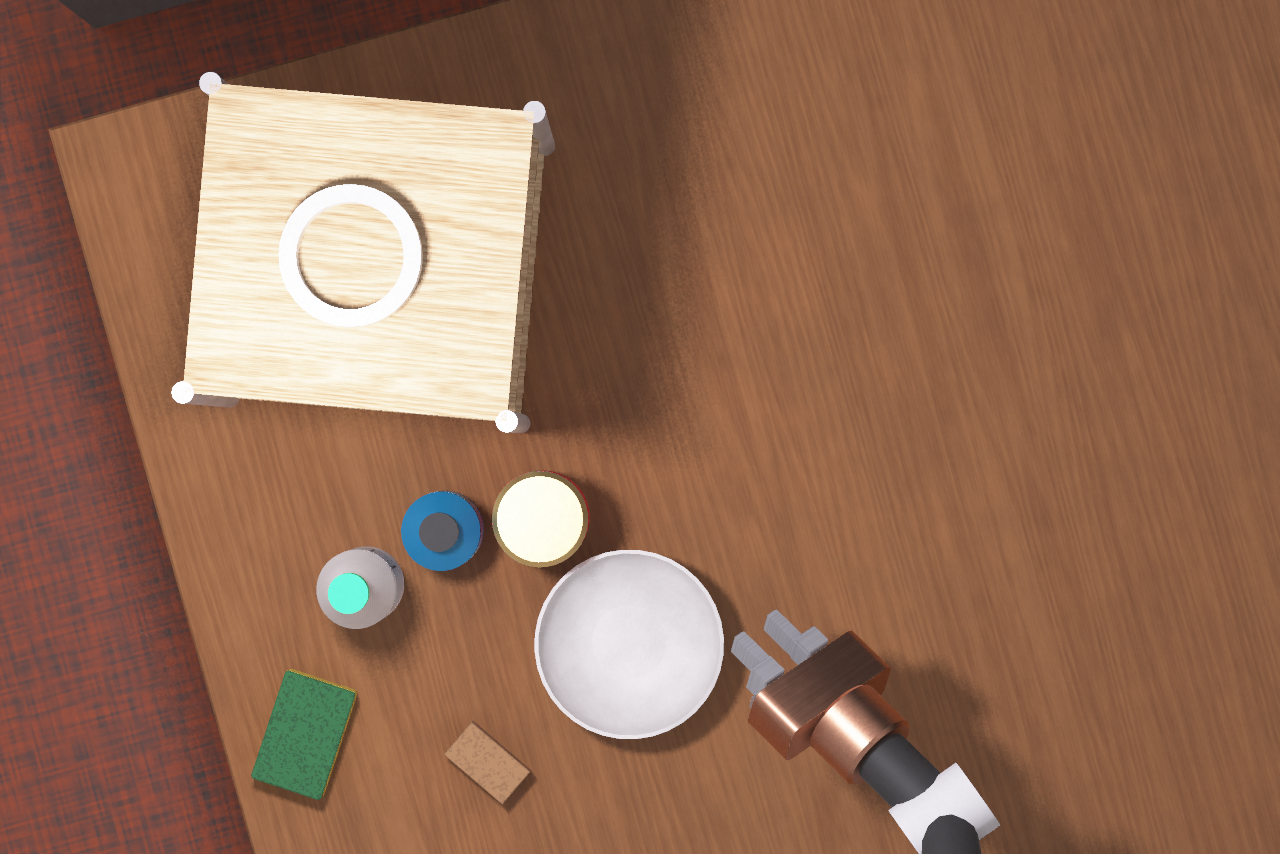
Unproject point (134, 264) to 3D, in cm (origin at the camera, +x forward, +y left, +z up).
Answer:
(367.5, 40.0, 12.9)

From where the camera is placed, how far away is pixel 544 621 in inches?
143.11

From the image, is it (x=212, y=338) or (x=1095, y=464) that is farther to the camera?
(x=1095, y=464)

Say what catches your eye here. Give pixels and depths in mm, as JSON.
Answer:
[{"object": "can", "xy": [540, 518], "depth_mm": 3565}, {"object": "box", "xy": [487, 762], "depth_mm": 3647}]

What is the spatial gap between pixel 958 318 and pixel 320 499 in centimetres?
52.5

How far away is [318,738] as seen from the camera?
363.8 centimetres

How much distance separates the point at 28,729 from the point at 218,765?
18.5cm

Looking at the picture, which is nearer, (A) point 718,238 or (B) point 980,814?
(B) point 980,814

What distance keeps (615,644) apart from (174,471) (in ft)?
1.23

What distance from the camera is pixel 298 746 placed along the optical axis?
363.8cm

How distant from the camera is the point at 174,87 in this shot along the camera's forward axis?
4441 mm

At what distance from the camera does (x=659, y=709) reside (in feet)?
11.99

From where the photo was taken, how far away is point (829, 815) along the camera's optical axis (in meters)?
3.67

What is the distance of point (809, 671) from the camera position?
11.508ft

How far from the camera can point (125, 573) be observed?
4.44 meters

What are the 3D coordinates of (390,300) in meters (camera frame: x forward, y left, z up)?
(3.271, 0.176, 0.089)

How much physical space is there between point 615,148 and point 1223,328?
0.50 metres
